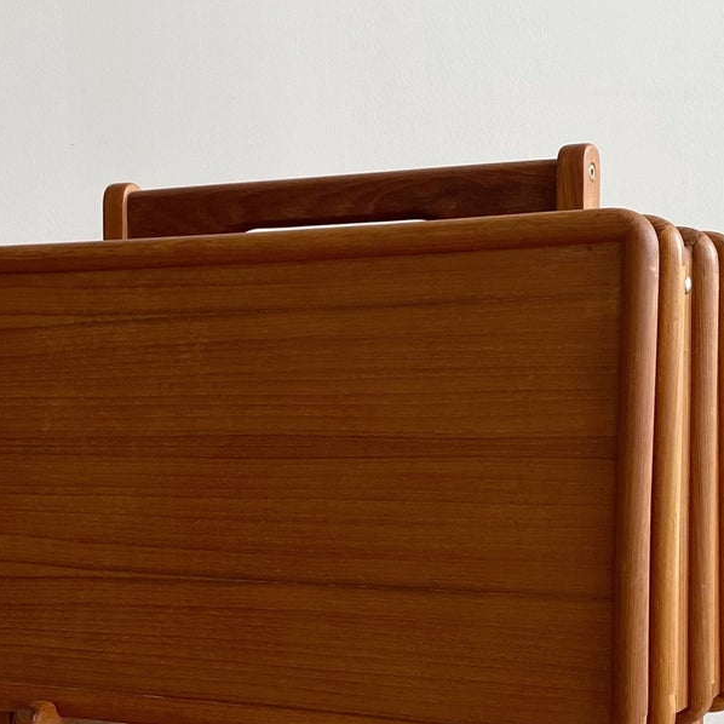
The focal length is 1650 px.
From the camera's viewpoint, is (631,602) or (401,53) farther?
(401,53)

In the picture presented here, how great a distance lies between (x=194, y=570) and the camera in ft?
3.41

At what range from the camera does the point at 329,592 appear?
0.99 meters

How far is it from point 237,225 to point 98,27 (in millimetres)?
510

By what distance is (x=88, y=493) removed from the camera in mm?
1077

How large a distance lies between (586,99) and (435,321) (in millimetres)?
658

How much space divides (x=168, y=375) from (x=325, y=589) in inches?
6.8

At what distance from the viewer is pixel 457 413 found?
963mm

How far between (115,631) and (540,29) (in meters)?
0.77

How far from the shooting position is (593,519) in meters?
0.92

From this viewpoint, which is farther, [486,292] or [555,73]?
[555,73]

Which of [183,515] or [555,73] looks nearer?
[183,515]

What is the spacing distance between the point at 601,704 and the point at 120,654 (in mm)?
327

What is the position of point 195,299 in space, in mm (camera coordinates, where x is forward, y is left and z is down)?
(1048, 105, -39)

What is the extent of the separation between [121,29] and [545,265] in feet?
2.56

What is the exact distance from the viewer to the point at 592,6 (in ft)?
5.17

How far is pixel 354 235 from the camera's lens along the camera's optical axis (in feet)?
3.25

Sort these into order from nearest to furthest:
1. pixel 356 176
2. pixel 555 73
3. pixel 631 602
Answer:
pixel 631 602, pixel 356 176, pixel 555 73

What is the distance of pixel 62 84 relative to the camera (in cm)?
160

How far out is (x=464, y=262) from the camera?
0.96m

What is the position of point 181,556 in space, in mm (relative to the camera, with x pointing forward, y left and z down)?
(1043, 115, 123)

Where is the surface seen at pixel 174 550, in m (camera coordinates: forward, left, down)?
(1.05, 0.12, 0.12)

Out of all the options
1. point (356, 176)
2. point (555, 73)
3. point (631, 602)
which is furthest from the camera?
point (555, 73)
